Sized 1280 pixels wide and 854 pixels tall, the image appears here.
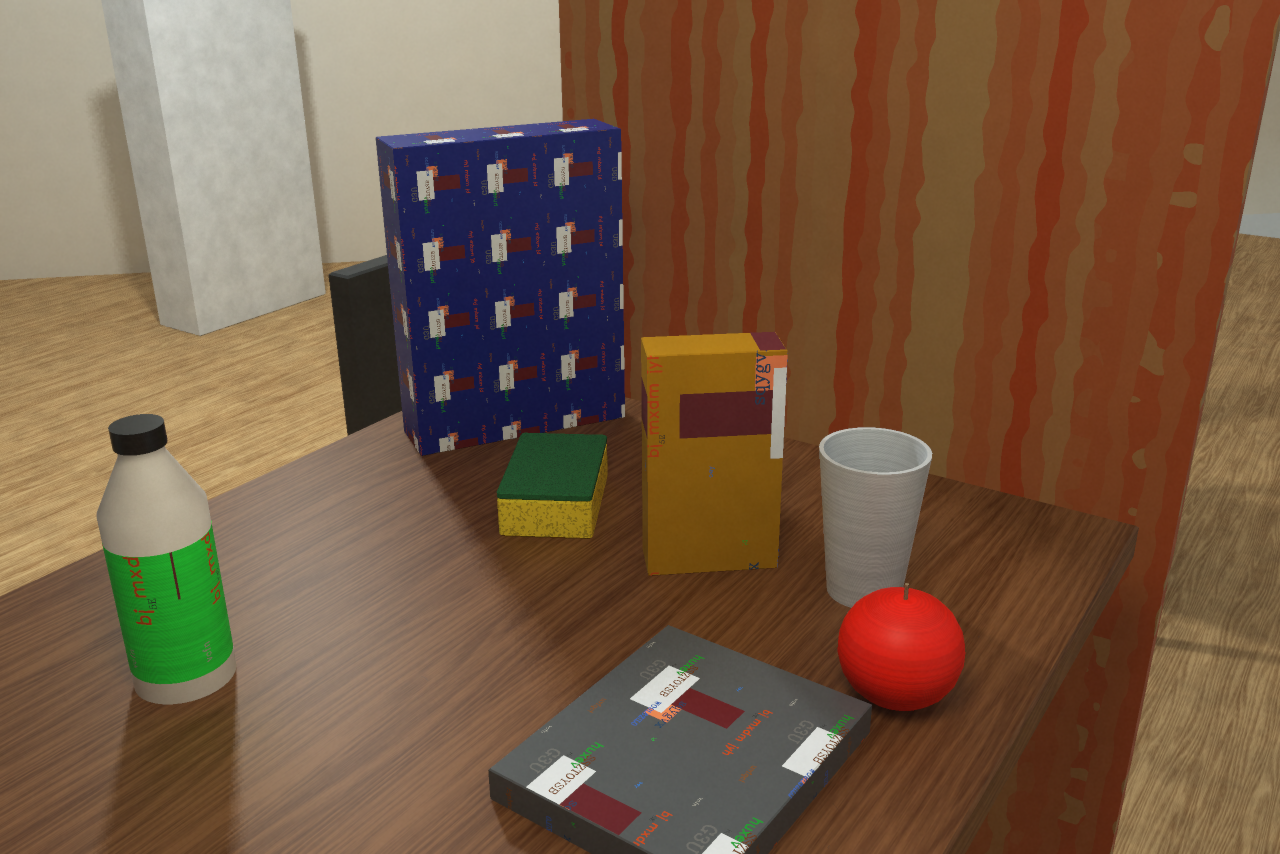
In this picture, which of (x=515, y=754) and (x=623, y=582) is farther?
(x=623, y=582)

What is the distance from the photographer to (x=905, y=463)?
0.81 m

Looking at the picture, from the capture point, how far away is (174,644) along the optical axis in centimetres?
70.2

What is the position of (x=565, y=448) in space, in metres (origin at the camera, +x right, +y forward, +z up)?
(-0.061, 0.962, -0.018)

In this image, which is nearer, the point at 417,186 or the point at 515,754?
the point at 515,754

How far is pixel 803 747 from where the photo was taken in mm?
644

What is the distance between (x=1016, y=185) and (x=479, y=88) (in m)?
3.38

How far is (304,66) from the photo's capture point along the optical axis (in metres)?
4.00

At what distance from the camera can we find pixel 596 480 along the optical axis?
3.003ft

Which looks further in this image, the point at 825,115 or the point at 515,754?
the point at 825,115

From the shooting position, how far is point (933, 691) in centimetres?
67.7

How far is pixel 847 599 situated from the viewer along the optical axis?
809 millimetres

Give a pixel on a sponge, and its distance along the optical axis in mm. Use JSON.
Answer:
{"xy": [553, 486], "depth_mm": 899}

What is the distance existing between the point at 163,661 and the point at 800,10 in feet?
2.53

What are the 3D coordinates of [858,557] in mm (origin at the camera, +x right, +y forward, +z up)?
(147, 788, -88)

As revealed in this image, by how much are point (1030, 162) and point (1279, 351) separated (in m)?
2.79

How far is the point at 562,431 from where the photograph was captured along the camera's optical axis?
3.570 feet

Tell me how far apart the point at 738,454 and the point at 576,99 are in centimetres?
57.7
